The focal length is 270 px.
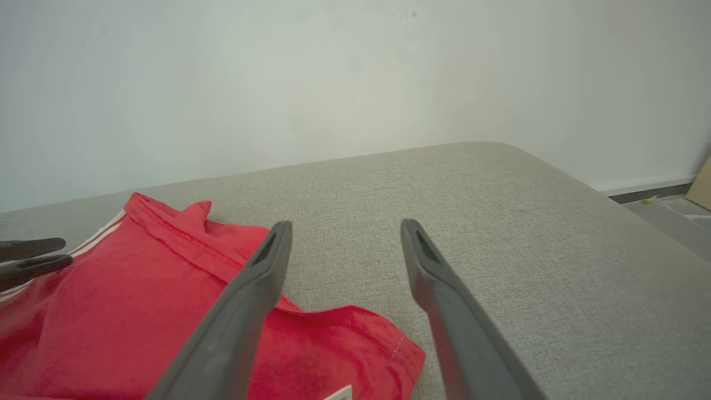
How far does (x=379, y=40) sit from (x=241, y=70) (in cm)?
28.0

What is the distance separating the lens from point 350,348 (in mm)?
169

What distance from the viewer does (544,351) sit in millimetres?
164

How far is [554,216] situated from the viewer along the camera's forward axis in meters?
0.27

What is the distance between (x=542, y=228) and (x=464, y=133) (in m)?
0.45

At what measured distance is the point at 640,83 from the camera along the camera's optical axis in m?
0.64

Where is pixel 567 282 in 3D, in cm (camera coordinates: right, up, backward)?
(16.3, -6.4, -20.3)

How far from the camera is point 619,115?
676 mm

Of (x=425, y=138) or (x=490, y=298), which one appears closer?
(x=490, y=298)

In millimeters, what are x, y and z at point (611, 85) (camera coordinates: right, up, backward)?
(626, 275, -635)

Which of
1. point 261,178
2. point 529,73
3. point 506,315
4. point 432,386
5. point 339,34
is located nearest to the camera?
point 432,386

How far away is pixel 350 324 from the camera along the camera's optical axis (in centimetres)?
17.9

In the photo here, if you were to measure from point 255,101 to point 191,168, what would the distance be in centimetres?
21.9

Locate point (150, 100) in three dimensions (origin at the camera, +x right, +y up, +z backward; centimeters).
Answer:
(-41.4, 20.1, -54.4)

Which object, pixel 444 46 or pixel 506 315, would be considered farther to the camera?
pixel 444 46

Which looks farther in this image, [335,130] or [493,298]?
[335,130]

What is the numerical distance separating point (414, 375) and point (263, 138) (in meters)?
0.56

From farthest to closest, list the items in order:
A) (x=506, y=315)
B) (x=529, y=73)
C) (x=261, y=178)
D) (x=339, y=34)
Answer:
1. (x=529, y=73)
2. (x=339, y=34)
3. (x=261, y=178)
4. (x=506, y=315)

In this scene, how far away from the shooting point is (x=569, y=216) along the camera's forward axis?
0.889 ft

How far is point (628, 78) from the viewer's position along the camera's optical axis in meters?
0.63

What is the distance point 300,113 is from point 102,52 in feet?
1.26

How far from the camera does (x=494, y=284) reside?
8.16 inches

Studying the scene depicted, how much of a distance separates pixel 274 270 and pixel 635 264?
28.5 cm
